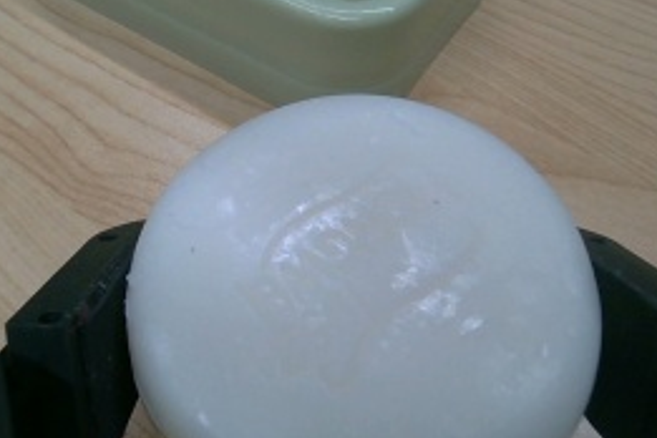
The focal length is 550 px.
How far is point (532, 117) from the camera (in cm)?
14.4
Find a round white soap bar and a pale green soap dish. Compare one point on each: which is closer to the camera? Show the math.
Round white soap bar: at (363, 305), depth ~ 6.9 cm
Pale green soap dish: at (315, 16), depth ~ 11.8 cm
Compare the depths: 6.9 < 11.8
Answer: round white soap bar
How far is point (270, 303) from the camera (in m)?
0.070
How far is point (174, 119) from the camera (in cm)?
14.3
